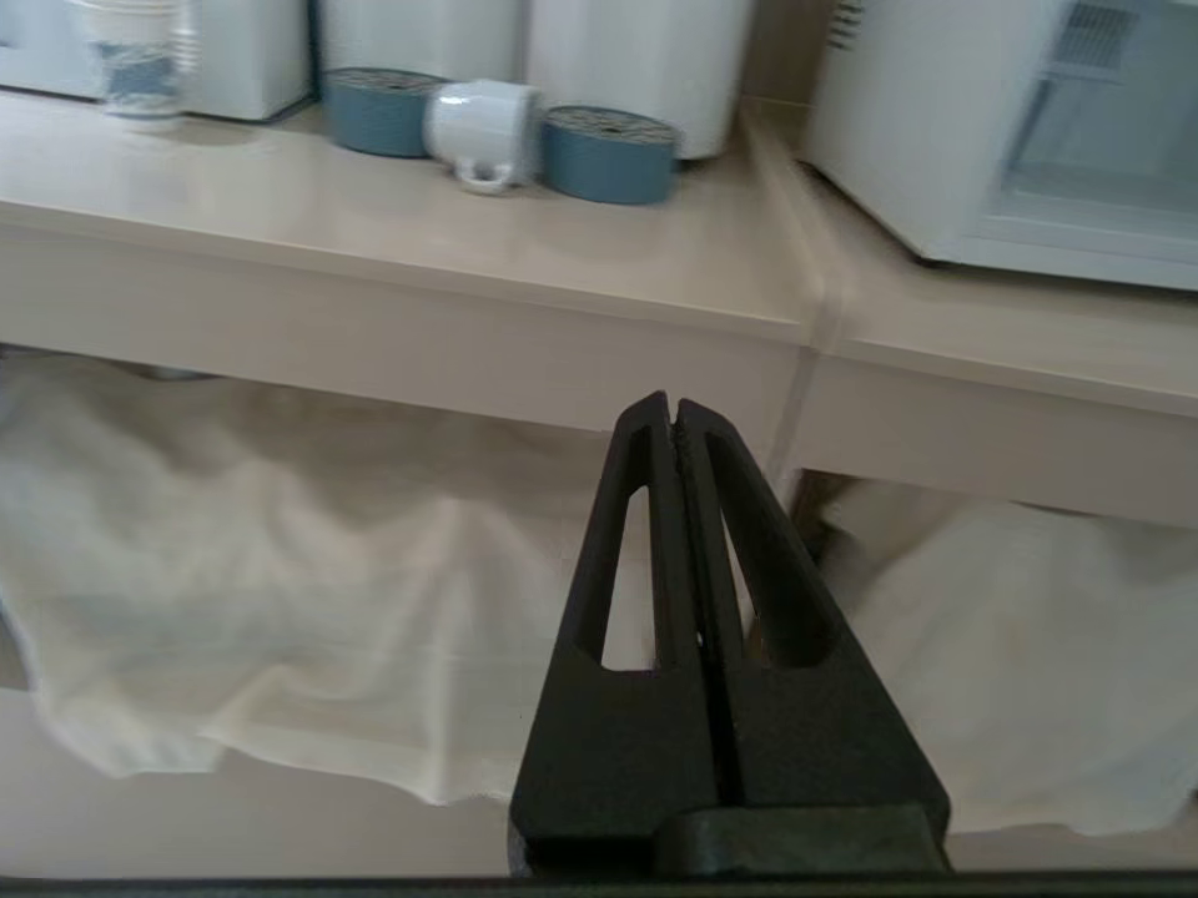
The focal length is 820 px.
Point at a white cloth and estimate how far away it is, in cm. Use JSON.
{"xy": [1120, 659], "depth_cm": 76.0}
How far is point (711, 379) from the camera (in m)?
0.535
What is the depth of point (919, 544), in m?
0.732
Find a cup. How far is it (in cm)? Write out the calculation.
Position in the image: (482, 129)
Endpoints: (479, 192), (482, 80)
Size in pixels = sqrt((482 - 479)^2 + (192 - 80)^2) = 112 px
True size ≈ 8.5 cm
Distance = focal length * true size / size in pixels = 820 * 8.5 / 112 = 62.2 cm
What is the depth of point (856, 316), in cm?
53.3
